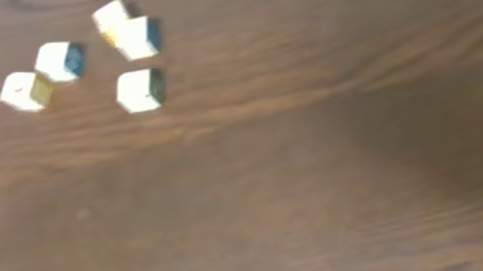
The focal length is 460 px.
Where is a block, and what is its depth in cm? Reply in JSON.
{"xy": [27, 87], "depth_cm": 48.4}
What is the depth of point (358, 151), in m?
0.430
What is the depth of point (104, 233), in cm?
45.2
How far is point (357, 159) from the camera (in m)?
0.428
